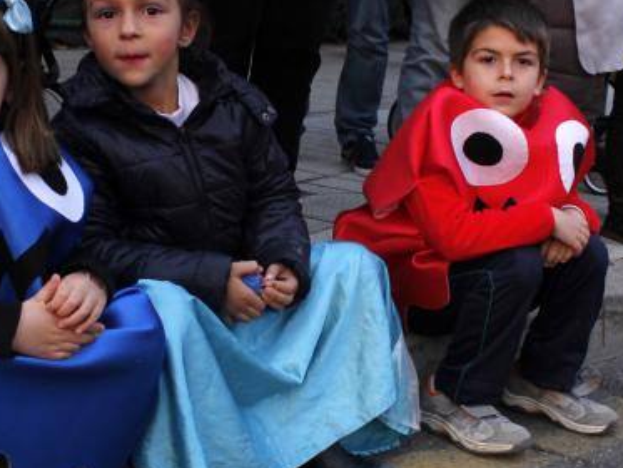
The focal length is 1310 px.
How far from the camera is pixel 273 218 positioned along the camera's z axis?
2.93m

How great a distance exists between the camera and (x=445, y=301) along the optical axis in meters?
3.14

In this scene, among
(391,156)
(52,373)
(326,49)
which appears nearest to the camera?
(52,373)

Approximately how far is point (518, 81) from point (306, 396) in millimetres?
982

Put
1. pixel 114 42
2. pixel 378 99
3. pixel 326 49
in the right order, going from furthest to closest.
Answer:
pixel 326 49, pixel 378 99, pixel 114 42

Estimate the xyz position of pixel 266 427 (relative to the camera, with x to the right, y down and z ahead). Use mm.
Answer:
(-93, 398, 2708)

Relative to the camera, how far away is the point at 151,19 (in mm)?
2778

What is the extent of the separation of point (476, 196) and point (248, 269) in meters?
0.70

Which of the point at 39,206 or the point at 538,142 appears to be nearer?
the point at 39,206

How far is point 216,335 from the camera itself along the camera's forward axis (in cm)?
257

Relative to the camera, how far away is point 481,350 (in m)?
3.09

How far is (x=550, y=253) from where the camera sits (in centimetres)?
314

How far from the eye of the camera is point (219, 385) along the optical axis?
2.56m

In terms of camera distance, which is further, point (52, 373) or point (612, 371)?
point (612, 371)

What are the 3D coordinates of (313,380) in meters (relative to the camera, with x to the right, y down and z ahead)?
(0.00, 0.31, 2.78)

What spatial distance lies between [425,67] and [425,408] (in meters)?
1.18

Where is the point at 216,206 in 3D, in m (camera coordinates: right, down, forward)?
(-0.21, -0.06, 2.86)

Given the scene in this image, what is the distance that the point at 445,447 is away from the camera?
311 centimetres

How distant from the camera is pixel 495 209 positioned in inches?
123

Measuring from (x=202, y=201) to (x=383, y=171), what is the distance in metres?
0.61

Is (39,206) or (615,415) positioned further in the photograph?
(615,415)

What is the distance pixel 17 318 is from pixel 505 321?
129cm

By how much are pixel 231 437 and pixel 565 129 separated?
126 centimetres
